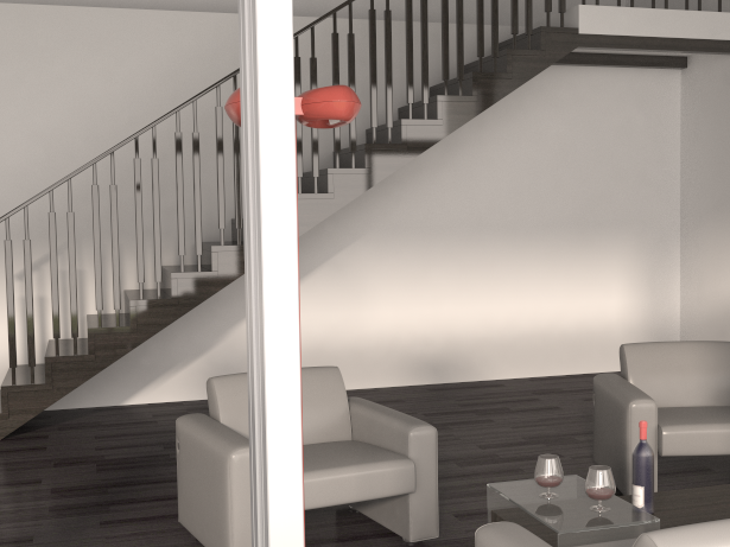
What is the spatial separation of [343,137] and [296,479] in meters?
7.03

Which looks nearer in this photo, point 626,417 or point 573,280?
point 626,417

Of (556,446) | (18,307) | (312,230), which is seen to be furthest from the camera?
(312,230)

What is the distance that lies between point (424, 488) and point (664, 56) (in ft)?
19.2

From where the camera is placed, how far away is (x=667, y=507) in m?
4.19

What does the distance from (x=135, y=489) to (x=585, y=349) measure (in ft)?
15.5

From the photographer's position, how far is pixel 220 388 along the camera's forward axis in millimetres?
4857

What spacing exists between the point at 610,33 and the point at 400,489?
4.81 meters

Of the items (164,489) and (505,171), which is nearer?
(164,489)

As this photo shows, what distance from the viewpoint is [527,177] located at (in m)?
8.94

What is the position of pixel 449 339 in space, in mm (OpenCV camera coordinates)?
(712, 561, 8837)

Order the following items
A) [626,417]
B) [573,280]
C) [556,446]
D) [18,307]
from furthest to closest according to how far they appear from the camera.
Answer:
1. [573,280]
2. [18,307]
3. [556,446]
4. [626,417]

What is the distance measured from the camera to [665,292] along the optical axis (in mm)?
9341

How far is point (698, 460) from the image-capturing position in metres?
5.95

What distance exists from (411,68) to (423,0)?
49cm

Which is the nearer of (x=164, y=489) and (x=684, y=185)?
(x=164, y=489)

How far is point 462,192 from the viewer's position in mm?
8795

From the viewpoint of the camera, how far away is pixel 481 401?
26.1 feet

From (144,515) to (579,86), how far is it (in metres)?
5.57

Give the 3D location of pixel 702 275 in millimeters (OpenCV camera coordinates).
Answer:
(2943, 21, 9024)

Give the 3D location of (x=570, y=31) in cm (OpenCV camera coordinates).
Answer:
(155, -183, 789)

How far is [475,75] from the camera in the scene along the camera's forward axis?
25.3ft

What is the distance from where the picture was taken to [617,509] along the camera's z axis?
3839 millimetres
